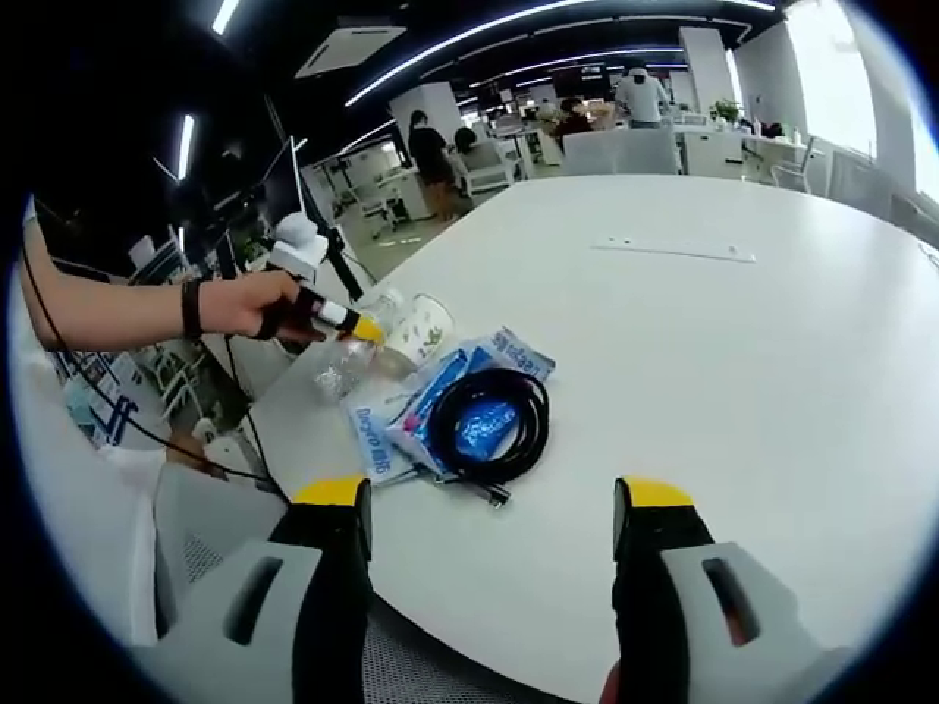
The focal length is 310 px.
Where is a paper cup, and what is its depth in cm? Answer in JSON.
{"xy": [415, 338], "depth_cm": 36.0}
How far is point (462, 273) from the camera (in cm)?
57.2
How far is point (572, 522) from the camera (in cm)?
19.5
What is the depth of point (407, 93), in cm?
339.2
